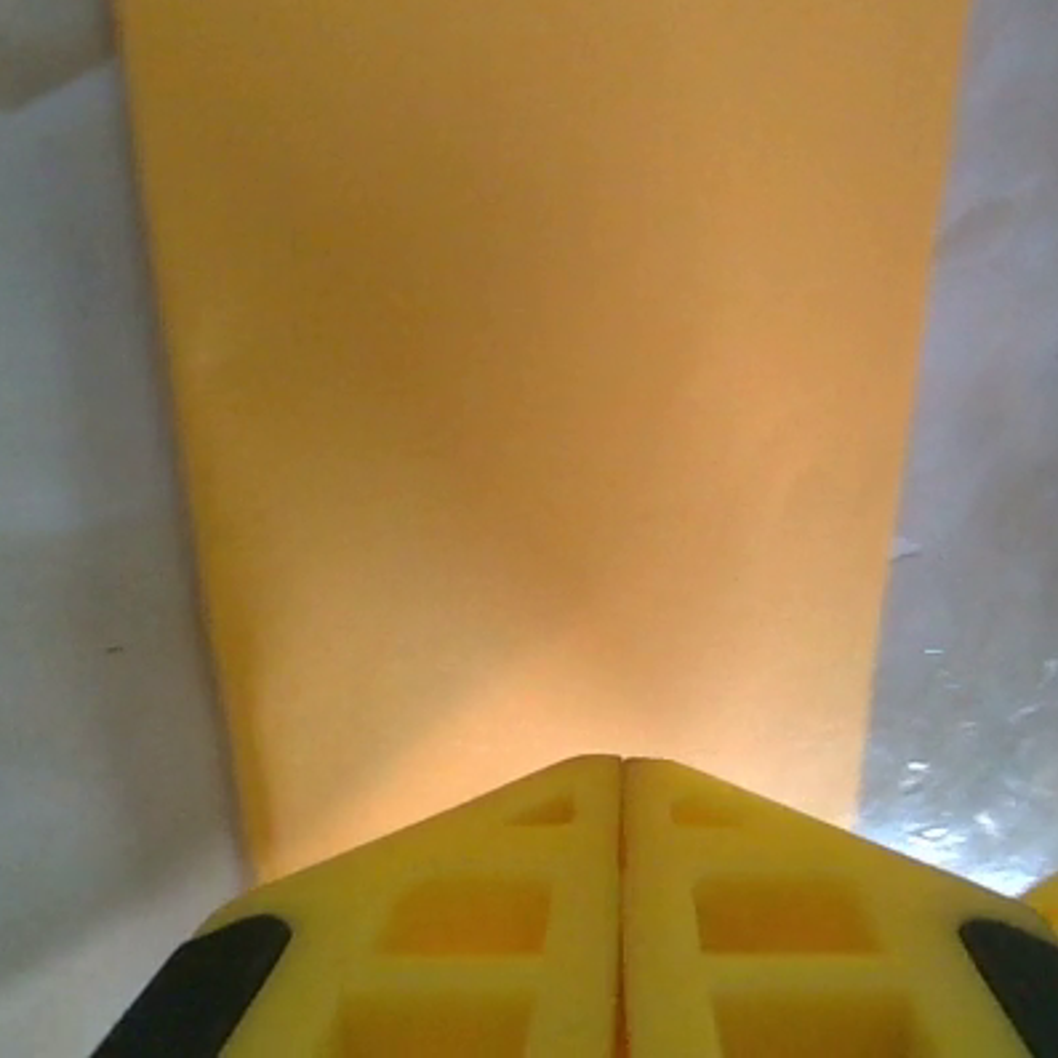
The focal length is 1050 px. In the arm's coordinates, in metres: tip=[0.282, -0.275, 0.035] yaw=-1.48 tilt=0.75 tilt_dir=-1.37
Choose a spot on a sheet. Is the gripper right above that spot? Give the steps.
Sheet: at (552, 286)
Going straight down, the gripper lands at: (480, 701)
Gap right in the image ≈ 0.010 m
Gap up in the image ≈ 0.042 m
Image right, in the arm's axes = (cos(yaw), sin(yaw)) = (cos(-1.48), sin(-1.48)) = (0.091, -0.996)
Image up, in the arm's axes = (-sin(yaw), cos(yaw)) = (0.996, 0.091)
Move = gap right · image right + gap up · image up = 0.010 · (0.091, -0.996) + 0.042 · (0.996, 0.091) = (0.043, -0.006) m
New position = tip + move = (0.282, -0.275) + (0.043, -0.006) = (0.325, -0.281) m
Length of the move = √(0.043² + (-0.006)²) = 0.043 m
Lined up (within 0.02 m)? 0.043 ≥ 0.02, so no
